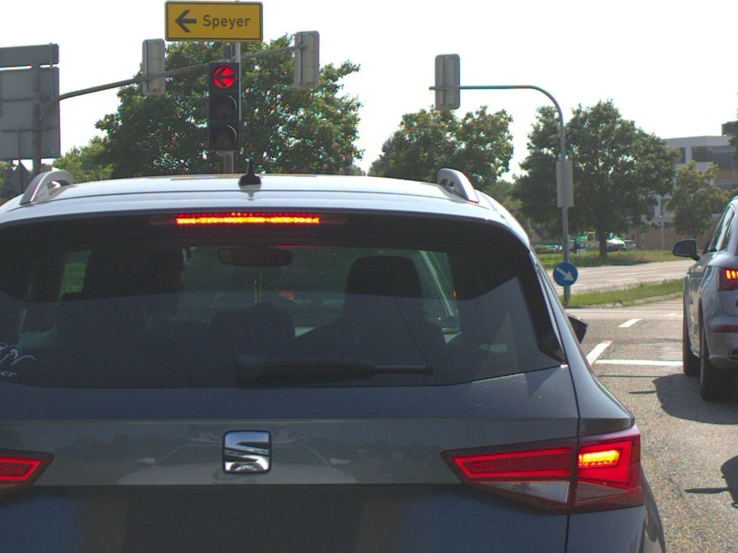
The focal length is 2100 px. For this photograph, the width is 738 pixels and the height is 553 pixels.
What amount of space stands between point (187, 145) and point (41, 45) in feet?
53.6

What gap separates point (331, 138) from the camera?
68.5 m

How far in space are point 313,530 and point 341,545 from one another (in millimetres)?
81

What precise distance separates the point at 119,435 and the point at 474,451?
68 centimetres

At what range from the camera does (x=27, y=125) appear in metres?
52.6

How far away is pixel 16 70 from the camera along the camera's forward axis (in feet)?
173

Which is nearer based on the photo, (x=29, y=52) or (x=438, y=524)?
(x=438, y=524)

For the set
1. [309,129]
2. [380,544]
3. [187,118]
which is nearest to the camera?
[380,544]

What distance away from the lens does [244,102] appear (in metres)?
67.1

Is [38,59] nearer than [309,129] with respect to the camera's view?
Yes

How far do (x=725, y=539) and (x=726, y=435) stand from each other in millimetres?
4561

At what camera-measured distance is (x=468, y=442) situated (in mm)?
3965

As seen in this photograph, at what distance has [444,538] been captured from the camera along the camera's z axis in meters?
4.03

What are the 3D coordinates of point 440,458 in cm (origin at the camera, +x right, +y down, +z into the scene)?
(13, 34, 400)

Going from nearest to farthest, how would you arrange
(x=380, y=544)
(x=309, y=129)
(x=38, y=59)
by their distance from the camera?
(x=380, y=544)
(x=38, y=59)
(x=309, y=129)

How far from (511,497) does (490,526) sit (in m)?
0.09

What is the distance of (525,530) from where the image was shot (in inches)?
158

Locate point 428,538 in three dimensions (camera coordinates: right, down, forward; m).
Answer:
(0.11, 0.50, 4.03)

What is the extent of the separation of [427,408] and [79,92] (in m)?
48.6

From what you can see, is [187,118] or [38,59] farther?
[187,118]

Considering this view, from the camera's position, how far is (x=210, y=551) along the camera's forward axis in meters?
4.06

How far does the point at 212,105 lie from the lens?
67.0 meters

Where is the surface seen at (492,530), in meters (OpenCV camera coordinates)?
(0.24, 0.48, 4.05)
